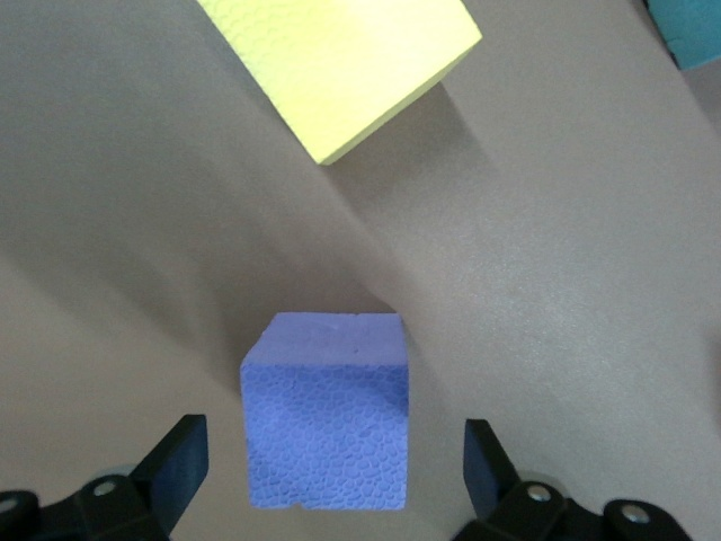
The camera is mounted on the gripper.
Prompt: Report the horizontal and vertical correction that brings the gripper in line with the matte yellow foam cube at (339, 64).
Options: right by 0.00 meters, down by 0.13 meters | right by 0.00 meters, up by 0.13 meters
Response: right by 0.00 meters, up by 0.13 meters

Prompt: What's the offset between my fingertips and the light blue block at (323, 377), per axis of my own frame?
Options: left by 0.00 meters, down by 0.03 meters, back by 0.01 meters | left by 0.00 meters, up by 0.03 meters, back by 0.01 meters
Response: left by 0.00 meters, up by 0.03 meters, back by 0.01 meters

